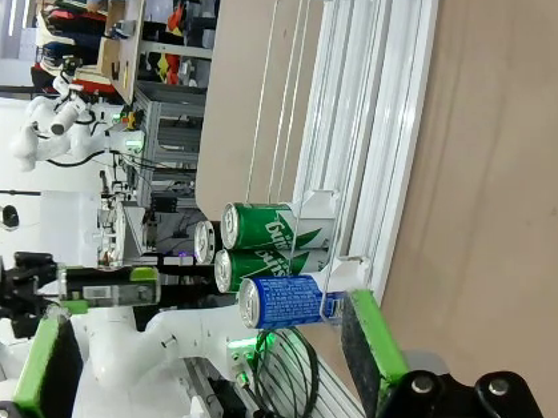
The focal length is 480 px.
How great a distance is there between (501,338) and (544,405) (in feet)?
0.228

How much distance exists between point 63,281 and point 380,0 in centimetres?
53.0

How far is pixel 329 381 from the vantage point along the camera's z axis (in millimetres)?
864

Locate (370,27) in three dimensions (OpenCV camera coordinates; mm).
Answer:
(108, -207, 527)

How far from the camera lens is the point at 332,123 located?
1.961 feet

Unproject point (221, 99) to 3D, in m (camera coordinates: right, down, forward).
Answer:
(-0.118, -0.228, 0.989)

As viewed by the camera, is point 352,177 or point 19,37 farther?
point 19,37

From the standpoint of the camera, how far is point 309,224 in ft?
1.825

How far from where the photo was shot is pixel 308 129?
25.54 inches

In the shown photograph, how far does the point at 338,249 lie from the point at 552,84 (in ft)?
1.046

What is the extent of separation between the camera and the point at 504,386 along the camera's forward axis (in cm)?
10.0

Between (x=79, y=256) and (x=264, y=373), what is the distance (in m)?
2.068

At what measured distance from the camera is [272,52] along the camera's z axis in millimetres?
779

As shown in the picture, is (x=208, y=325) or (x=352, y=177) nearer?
(x=352, y=177)

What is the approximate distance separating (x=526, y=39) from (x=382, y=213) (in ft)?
0.775

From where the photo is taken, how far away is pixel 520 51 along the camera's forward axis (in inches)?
13.83

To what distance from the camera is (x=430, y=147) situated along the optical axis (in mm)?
453

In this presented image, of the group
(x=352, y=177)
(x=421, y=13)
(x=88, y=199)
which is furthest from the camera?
(x=88, y=199)

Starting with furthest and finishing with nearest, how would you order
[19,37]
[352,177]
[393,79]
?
1. [19,37]
2. [352,177]
3. [393,79]

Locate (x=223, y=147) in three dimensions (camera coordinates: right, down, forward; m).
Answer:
(-0.114, -0.126, 0.981)

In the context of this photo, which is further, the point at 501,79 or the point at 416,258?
the point at 416,258

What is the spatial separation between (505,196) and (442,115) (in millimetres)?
106

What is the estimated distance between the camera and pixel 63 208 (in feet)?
8.929
